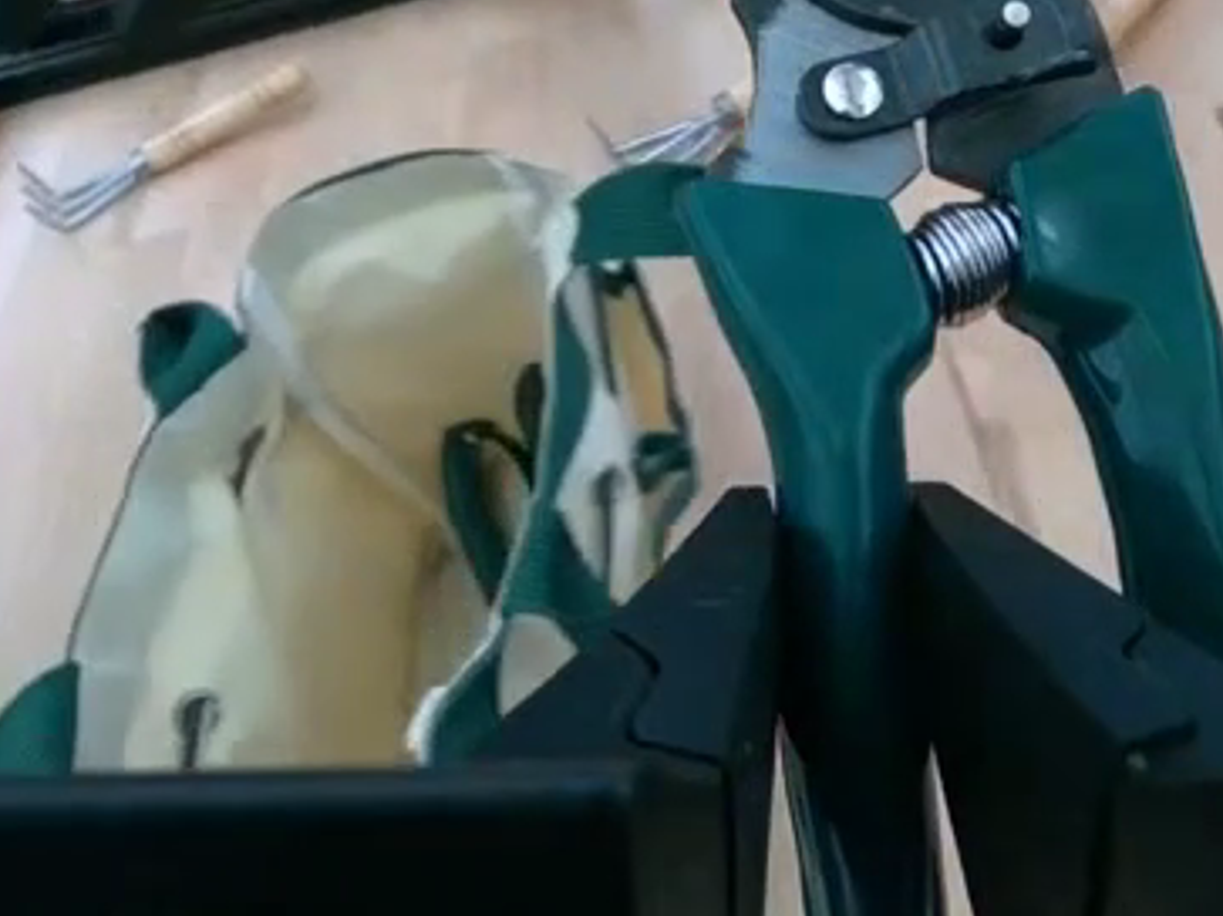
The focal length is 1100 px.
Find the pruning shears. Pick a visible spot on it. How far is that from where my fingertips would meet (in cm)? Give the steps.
Where the fingertips would meet: at (827, 525), depth ≈ 11.0 cm
Pruning shears: at (938, 294), depth ≈ 10.7 cm
Forward = object depth - fingertip depth = 10.7 - 11.0 = -0.3 cm
Right of the fingertips ≈ 1.1 cm
Down from the fingertips ≈ -2.3 cm
Straight-line distance = sqrt(forward^2 + right^2 + down^2) = sqrt((-0.3)^2 + 1.1^2 + (-2.3)^2) = 2.6 cm
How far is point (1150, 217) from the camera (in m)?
0.109
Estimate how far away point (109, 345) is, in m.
0.496
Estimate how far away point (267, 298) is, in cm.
27.7
